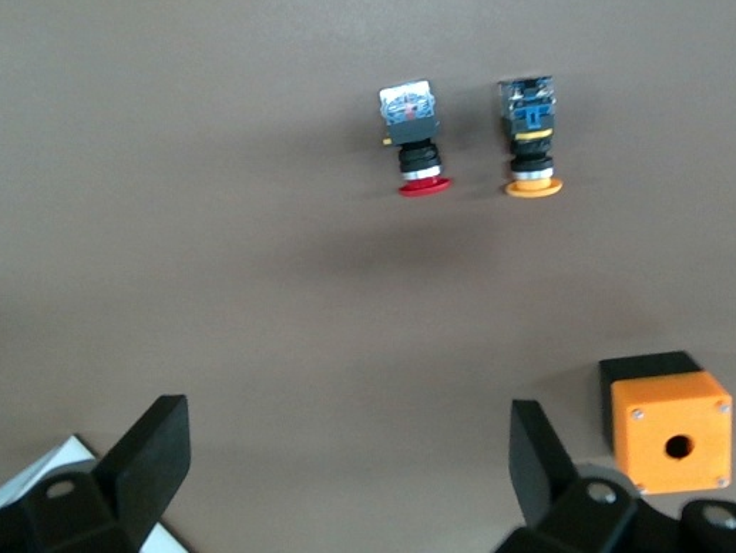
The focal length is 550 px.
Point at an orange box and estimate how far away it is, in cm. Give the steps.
Position in the image: (664, 416)
Edges: (662, 354), (675, 492)
Apparent span = √((675 − 662)² + (492 − 354)²) = 139 px
Physical span ≈ 9.9 cm
Depth = focal length × physical span / apparent span = 550 × 9.9 / 139 = 39.2 cm
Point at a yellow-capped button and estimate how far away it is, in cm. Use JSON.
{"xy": [530, 136], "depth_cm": 36.5}
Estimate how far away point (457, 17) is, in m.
0.38
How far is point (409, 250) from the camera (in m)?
0.43
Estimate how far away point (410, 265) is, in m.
0.43
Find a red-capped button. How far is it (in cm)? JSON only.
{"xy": [417, 138], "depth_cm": 37.4}
